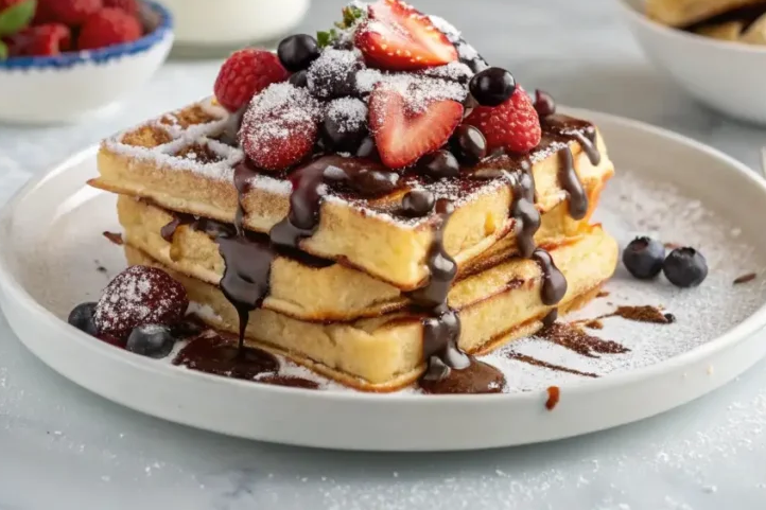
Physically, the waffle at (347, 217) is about 16.4cm in length.
